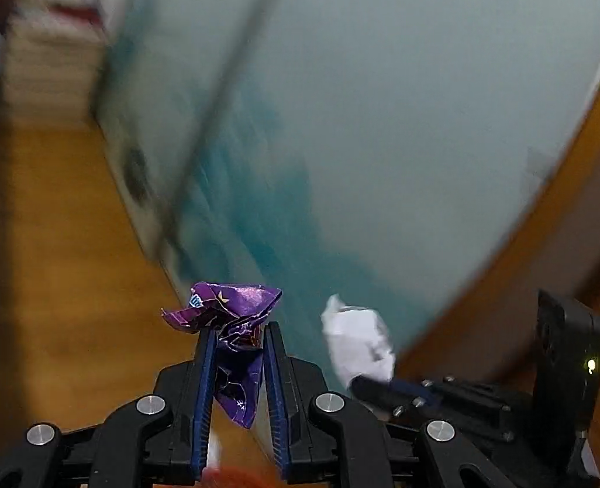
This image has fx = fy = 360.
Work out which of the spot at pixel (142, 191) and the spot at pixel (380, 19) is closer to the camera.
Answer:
The spot at pixel (380, 19).
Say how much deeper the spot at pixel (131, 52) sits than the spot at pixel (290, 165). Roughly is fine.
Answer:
66 cm.
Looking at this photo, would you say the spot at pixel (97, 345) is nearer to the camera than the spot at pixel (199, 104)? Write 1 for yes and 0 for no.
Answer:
1
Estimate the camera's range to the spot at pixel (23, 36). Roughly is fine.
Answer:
113 cm.
